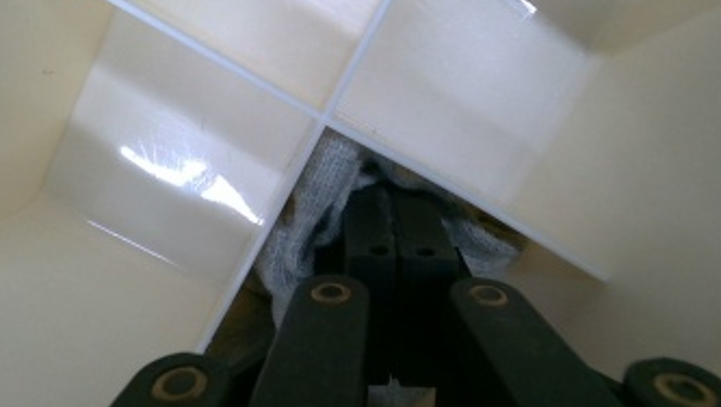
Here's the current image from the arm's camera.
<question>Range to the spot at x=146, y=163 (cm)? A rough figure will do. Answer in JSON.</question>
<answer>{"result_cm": 12}</answer>
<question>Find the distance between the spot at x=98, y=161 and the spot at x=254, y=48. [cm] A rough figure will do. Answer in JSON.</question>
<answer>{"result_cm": 5}</answer>
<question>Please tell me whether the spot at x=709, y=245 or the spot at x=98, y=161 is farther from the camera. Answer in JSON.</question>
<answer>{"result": "spot at x=98, y=161"}</answer>
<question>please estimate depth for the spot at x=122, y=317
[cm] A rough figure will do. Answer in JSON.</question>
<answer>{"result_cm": 11}</answer>
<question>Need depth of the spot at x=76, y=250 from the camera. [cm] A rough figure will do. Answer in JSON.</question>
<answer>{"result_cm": 12}</answer>
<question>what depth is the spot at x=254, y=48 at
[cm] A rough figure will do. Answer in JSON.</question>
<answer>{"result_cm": 12}</answer>
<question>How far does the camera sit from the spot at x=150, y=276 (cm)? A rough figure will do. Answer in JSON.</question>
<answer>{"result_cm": 12}</answer>
